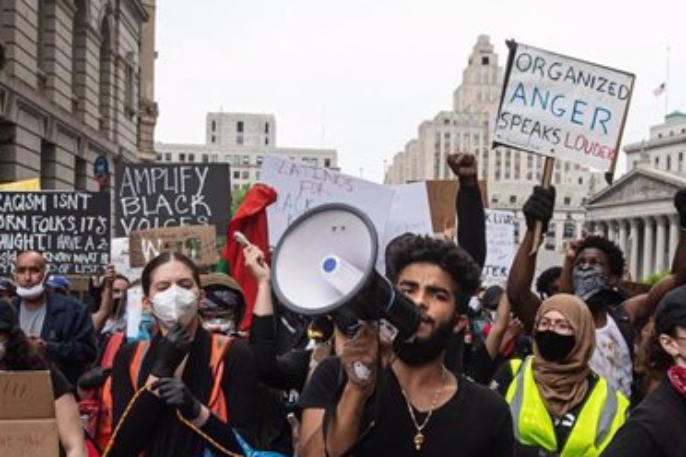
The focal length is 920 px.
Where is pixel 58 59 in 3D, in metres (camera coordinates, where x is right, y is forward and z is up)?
(-7.95, 26.77, 4.71)

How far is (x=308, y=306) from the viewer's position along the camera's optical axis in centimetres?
204

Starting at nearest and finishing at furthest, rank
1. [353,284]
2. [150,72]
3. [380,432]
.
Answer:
[353,284] → [380,432] → [150,72]

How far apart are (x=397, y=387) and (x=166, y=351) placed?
45.1 inches

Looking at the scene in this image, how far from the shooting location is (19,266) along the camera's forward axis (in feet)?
24.1

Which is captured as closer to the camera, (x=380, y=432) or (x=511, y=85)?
(x=380, y=432)

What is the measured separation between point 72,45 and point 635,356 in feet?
89.6

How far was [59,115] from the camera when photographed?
2683 centimetres

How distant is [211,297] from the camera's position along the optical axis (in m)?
4.79

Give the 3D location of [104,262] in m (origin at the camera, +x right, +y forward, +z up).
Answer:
(-2.67, 10.59, -0.39)

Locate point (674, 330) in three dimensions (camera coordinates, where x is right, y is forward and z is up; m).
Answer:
(1.02, 2.74, -0.32)

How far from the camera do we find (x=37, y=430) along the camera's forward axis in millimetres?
2905

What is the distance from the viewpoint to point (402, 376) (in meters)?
2.56

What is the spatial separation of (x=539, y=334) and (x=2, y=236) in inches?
323

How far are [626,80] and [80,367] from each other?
180 inches

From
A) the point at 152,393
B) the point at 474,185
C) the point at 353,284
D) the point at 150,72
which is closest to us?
the point at 353,284

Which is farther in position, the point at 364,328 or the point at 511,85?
the point at 511,85

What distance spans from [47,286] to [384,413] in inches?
226

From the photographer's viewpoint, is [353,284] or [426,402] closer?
[353,284]

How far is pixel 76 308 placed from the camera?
24.2 feet

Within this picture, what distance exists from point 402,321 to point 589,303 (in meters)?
3.15

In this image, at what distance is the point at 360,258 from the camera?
204 centimetres

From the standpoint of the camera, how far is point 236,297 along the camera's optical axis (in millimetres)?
4877
